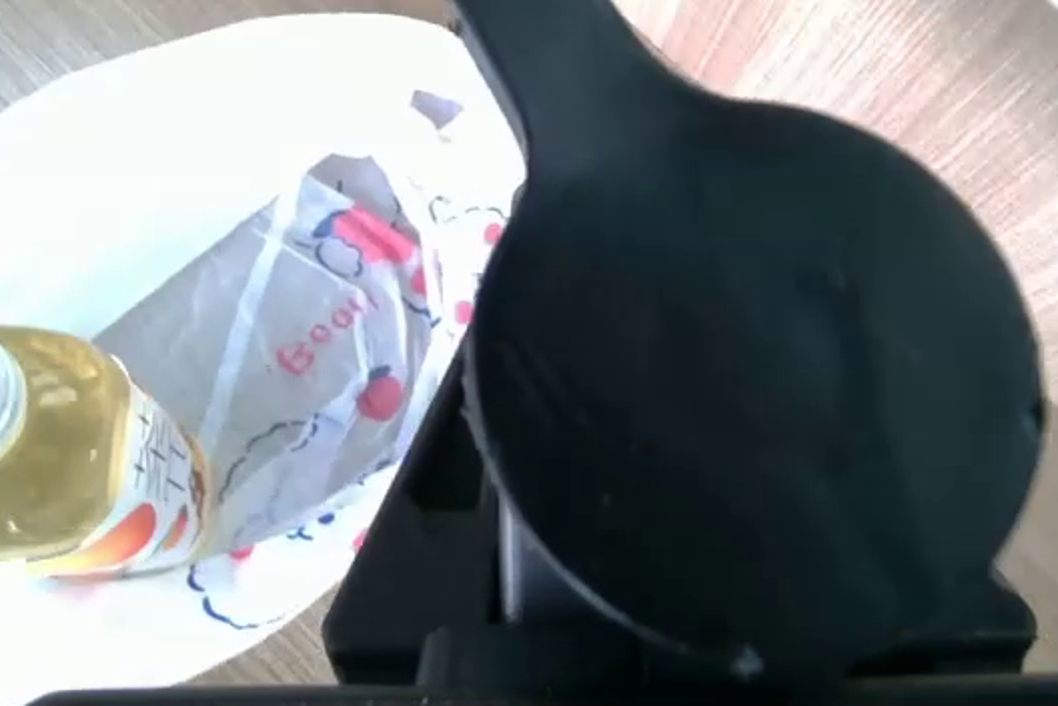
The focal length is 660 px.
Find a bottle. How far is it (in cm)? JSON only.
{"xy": [71, 482], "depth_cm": 17.5}
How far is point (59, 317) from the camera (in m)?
0.29
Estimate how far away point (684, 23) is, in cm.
41.0
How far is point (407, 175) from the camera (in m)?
0.37
